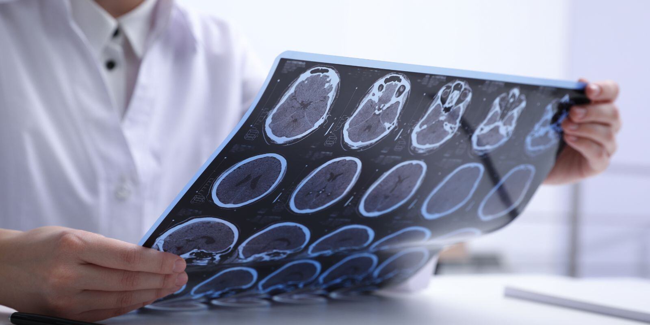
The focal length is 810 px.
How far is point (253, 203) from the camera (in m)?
0.61
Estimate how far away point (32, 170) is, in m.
0.93
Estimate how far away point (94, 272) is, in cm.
58.5
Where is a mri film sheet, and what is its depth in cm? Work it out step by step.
Position in the image: (358, 175)
Endpoints: (140, 243), (586, 100)
Size in pixels = sqrt((586 - 140)**2 + (243 - 100)**2) = 468 px
True size ~ 37.0 cm
Distance = focal length * true size / size in pixels = 810 * 37.0 / 468 = 64.0 cm
